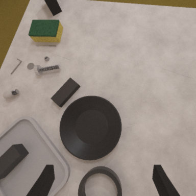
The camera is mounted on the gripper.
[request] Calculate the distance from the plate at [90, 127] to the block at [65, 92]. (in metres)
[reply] Approximately 0.114 metres.
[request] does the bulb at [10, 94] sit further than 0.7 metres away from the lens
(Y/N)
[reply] N
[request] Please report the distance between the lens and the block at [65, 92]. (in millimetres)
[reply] The depth is 356 millimetres.
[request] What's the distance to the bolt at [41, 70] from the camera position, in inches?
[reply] It's 15.2 inches away.
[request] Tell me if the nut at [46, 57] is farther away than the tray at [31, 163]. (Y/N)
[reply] Y
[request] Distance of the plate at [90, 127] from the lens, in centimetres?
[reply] Close to 33.6 centimetres.
